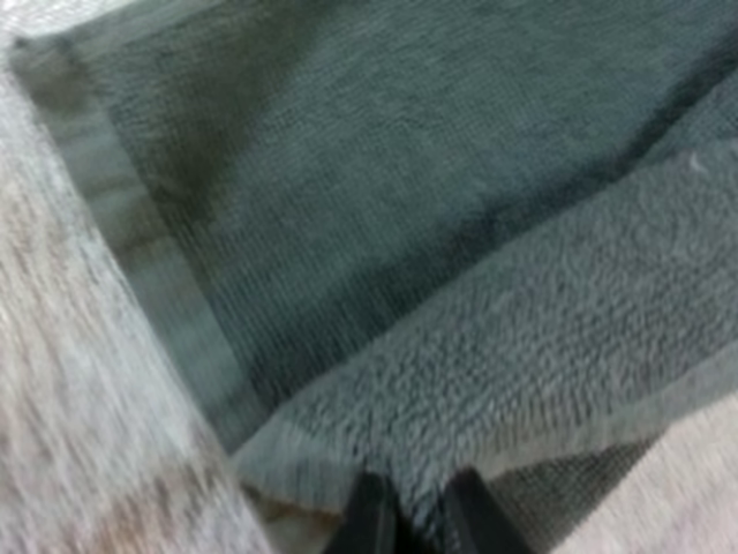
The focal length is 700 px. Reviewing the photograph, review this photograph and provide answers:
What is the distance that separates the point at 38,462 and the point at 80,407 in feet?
0.041

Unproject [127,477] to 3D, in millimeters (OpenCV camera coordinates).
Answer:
(-52, 38, 142)

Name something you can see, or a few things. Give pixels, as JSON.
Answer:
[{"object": "towel", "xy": [405, 232]}]

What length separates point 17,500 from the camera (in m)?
0.136

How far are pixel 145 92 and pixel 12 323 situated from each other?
0.056 meters

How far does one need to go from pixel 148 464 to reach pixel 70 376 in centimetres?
2.3

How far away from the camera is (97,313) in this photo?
14.5 cm

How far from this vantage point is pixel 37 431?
138mm

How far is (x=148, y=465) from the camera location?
14.4cm

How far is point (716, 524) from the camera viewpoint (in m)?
0.183

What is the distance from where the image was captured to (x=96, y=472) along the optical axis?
141mm

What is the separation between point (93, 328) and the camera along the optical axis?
0.473ft

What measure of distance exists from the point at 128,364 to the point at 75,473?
0.023 meters

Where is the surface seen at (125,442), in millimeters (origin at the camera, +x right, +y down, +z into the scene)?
(-52, 31, 143)

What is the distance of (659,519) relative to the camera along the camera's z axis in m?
0.176
